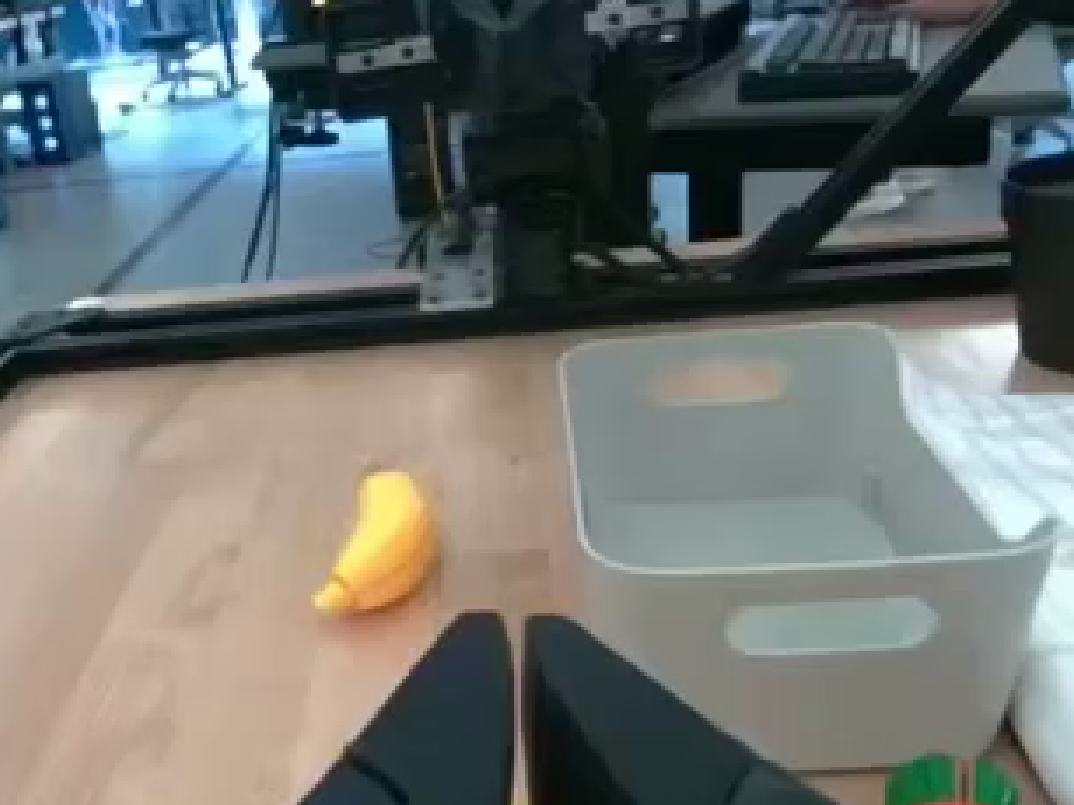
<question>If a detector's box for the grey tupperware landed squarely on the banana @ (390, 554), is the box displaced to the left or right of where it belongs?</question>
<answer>left</answer>
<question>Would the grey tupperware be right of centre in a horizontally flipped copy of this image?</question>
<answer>no</answer>
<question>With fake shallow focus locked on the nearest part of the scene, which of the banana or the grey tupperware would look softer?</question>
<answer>the banana</answer>
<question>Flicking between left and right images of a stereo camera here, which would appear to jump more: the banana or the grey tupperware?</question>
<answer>the grey tupperware</answer>
